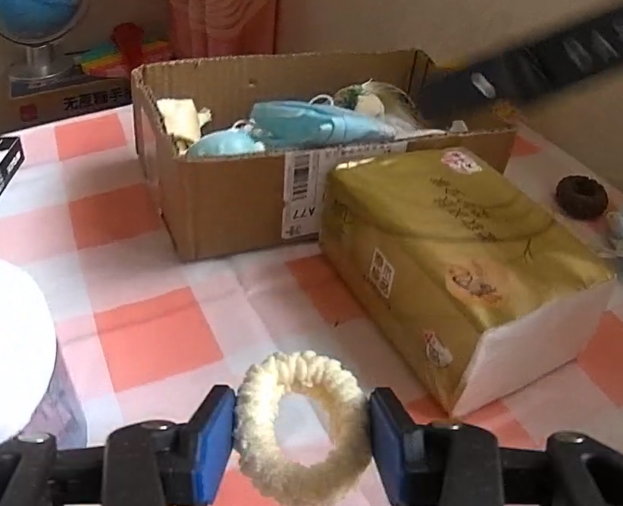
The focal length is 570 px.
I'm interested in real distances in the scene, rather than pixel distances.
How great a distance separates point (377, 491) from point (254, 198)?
163mm

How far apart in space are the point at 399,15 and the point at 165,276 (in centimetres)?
48.9

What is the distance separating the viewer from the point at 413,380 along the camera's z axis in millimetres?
261

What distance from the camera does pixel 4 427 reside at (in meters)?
0.156

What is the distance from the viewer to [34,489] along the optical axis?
7.3cm

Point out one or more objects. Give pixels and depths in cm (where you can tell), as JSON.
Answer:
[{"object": "cream fluffy hair tie", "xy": [302, 371]}, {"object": "gold tissue pack", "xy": [447, 241], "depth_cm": 24.9}, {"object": "checked tablecloth", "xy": [158, 331], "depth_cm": 27.5}, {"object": "open cardboard box", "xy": [227, 204], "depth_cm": 29.7}, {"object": "brown hair tie", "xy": [583, 194]}]

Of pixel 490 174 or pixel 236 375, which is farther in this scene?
pixel 490 174

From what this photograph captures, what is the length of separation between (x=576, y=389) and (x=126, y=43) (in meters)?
1.106

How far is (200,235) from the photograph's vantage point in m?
0.304

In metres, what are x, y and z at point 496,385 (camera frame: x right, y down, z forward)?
(0.083, 0.059, 0.240)

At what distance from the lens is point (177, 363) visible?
0.856 ft

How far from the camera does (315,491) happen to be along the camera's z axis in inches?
5.26

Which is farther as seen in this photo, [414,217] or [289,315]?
[289,315]

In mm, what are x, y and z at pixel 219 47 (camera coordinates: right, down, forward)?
(-149, -334, 868)

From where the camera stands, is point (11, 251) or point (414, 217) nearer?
point (414, 217)

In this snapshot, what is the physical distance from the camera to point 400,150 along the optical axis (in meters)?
0.317

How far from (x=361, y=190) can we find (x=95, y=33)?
1095 millimetres

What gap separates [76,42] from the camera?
1.118m
